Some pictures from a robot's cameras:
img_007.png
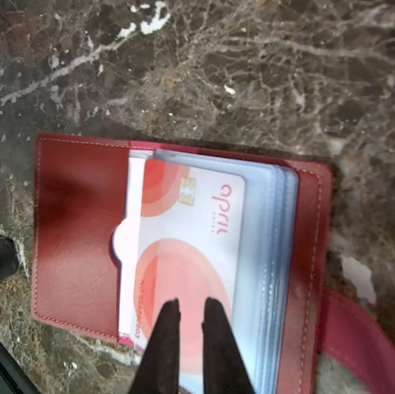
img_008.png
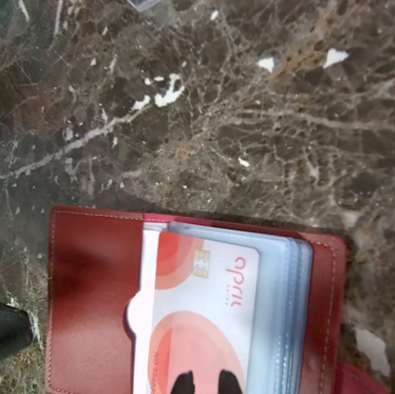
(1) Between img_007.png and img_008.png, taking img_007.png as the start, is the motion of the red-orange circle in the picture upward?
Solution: no
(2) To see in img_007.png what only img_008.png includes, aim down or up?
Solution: up
